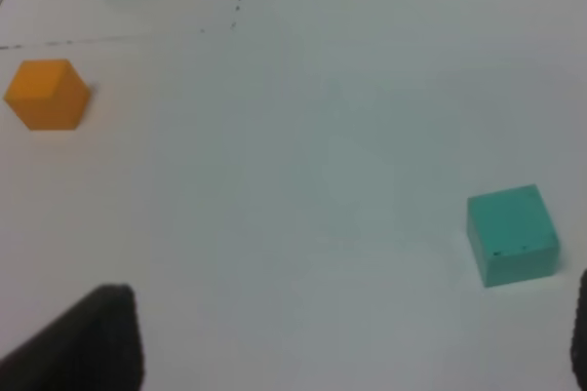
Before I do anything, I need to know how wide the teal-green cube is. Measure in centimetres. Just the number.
4.8
